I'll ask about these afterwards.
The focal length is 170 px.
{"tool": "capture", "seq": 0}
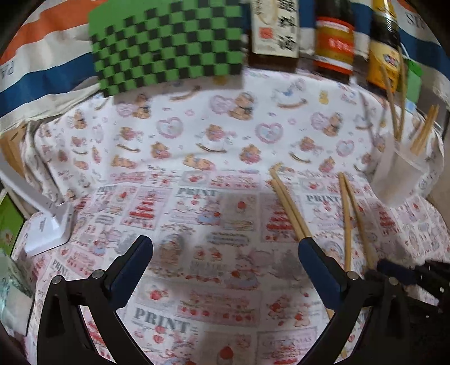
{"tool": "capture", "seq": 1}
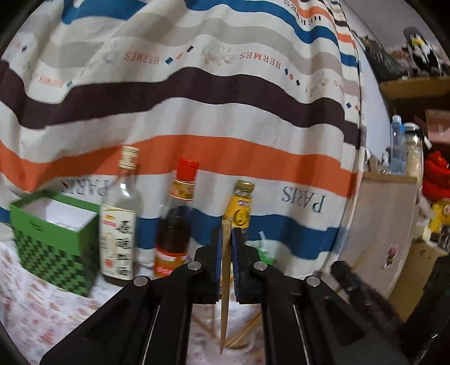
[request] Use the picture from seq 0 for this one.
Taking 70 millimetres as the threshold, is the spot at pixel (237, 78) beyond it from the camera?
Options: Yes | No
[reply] Yes
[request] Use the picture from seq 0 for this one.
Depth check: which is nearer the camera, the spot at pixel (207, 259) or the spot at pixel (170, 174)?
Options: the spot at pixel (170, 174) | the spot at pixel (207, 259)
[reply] the spot at pixel (207, 259)
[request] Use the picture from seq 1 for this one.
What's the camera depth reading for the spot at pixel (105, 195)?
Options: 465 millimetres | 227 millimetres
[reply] 227 millimetres
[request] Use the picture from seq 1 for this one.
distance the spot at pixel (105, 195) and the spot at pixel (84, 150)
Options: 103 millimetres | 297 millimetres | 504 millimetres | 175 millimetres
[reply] 103 millimetres
